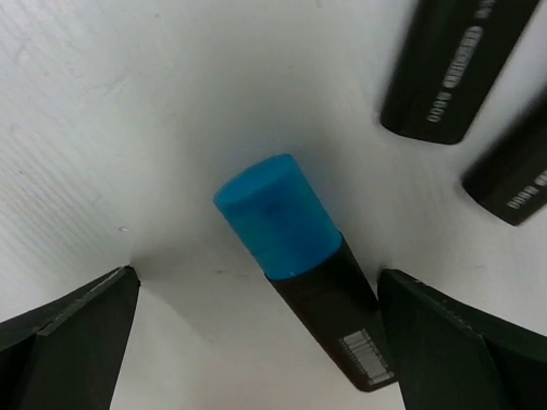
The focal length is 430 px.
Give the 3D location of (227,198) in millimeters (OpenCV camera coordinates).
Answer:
(-13, -2, 123)

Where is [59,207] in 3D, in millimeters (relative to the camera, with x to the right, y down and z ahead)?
(-69, 1, 135)

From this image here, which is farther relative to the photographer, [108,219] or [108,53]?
[108,219]

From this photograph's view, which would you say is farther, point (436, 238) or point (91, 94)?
point (436, 238)

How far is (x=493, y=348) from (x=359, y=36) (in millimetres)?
78

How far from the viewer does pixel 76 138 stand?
12.2 cm

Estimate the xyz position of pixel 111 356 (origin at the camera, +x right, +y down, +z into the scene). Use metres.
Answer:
(-0.047, 0.044, 0.121)

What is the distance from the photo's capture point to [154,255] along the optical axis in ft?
0.48

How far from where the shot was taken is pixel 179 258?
0.15 meters

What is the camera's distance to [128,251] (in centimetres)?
14.5

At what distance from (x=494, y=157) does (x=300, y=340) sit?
0.10 m

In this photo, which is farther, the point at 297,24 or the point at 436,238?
the point at 436,238

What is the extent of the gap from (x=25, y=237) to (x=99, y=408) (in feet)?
0.21

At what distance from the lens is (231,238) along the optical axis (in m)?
0.14

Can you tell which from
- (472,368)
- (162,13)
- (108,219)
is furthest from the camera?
(108,219)

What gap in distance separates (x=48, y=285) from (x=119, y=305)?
4.3 cm

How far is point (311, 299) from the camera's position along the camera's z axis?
0.13 meters

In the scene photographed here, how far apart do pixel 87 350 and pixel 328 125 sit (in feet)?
0.29

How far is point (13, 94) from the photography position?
4.52 inches

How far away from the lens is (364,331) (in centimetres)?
14.5

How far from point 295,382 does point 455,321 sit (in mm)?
110

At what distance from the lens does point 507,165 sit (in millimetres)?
120

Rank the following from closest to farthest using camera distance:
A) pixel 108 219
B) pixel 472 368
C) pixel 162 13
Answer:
pixel 472 368 → pixel 162 13 → pixel 108 219
